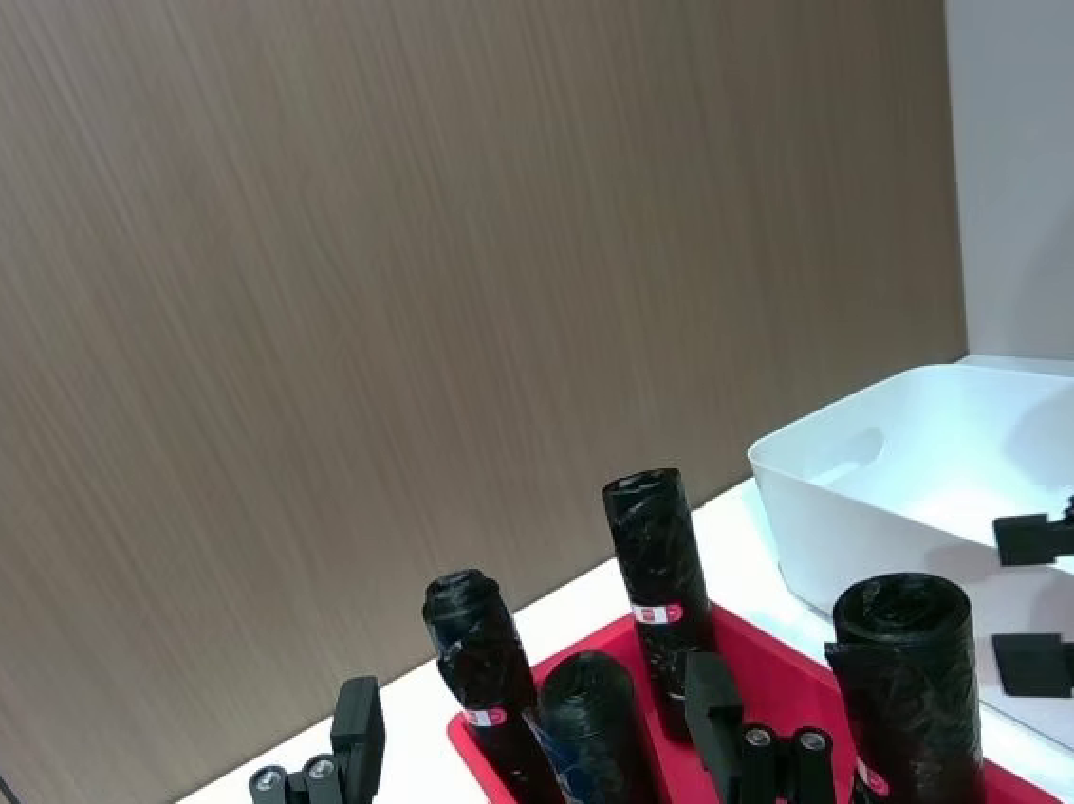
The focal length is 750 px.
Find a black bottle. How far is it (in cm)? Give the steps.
Pixel: (644, 503)
Opposite edges: (634, 614), (706, 597)
Span in pixels = √((706 − 634)² + (614 − 597)²) = 74 px
Physical span ≈ 4.2 cm
Distance from the camera = focal length × physical span / span in pixels = 750 × 4.2 / 74 = 42.6 cm
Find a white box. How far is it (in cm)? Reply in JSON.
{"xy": [892, 478], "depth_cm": 58.5}
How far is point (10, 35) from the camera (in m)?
0.424
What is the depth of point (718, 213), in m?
0.671
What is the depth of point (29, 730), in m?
0.492
